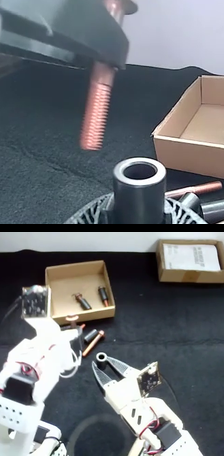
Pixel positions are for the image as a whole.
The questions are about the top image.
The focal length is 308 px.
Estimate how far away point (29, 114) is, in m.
0.501
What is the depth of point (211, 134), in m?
0.387
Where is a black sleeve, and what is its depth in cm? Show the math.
Pixel: (139, 194)
Opposite edges: (114, 209), (163, 209)
Span in pixels = 163 - 114 = 49 px
Actual span ≈ 1.9 cm
Depth = focal length · actual span / span in pixels = 308 · 1.9 / 49 = 11.9 cm
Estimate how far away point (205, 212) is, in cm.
26.9
